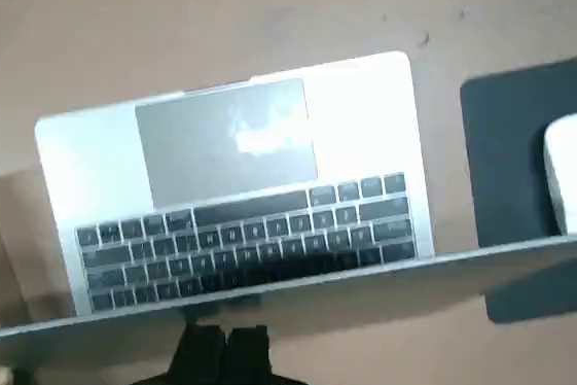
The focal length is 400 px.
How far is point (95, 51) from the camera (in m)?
0.322
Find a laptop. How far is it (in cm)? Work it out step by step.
Position in the image: (255, 183)
Edge pixels: (55, 220), (421, 155)
Size in the image = √((421 − 55)² + (220 − 155)²) = 372 px
True size ≈ 30.6 cm
Distance = focal length × true size / size in the image = 400 × 30.6 / 372 = 32.9 cm
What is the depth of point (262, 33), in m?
0.318
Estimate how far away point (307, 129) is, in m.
0.320
